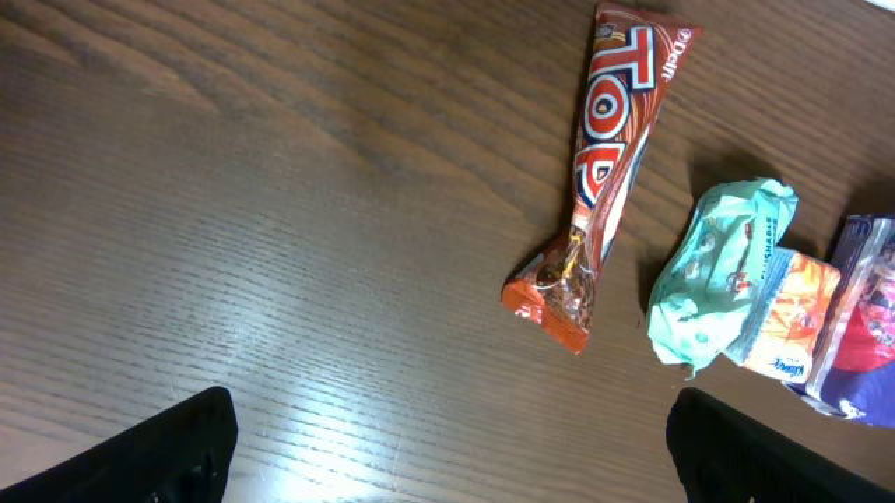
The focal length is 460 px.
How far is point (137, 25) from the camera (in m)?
0.195
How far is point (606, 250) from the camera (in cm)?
24.5
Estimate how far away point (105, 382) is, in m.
0.223
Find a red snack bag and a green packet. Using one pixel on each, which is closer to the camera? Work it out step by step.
Red snack bag: pixel (641, 41), depth ~ 21.0 cm
Green packet: pixel (709, 280), depth ~ 24.2 cm
Compare the depths: 21.0 < 24.2
Closer to the camera: red snack bag
